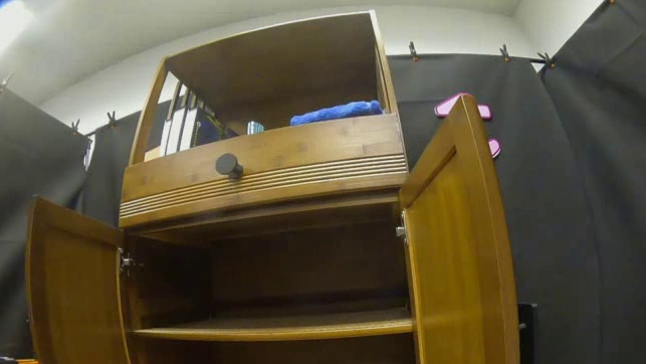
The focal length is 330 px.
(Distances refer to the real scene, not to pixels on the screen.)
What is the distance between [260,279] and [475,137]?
691 millimetres

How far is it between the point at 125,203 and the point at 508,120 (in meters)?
1.068

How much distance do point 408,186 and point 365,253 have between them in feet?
1.249

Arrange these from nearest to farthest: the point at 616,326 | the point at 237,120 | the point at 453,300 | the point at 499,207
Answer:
the point at 499,207 < the point at 453,300 < the point at 616,326 < the point at 237,120

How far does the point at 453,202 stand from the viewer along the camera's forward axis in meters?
0.251

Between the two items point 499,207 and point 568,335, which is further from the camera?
point 568,335

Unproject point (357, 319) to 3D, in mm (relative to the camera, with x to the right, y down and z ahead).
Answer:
(54, 255, 484)

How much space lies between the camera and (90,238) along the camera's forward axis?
45.2 centimetres

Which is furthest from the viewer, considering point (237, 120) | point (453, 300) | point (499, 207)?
point (237, 120)

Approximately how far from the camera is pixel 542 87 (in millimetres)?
952

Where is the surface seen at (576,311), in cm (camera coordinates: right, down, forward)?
(70.3, 36.4, 62.2)

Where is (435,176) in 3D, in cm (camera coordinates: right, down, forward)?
(10.8, -0.9, 30.2)

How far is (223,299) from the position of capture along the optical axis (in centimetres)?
75.6

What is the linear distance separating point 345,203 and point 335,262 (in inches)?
12.44

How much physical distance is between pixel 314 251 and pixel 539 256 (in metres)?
0.615

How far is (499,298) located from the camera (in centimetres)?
16.0

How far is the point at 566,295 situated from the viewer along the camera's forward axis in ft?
2.138

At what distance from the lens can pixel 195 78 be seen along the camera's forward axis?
919 mm

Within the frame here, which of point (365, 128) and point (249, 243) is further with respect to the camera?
point (249, 243)

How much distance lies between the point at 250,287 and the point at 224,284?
7.5 centimetres

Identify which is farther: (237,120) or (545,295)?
(237,120)

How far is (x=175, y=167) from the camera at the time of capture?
563mm

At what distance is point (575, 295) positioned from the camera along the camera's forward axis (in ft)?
2.108
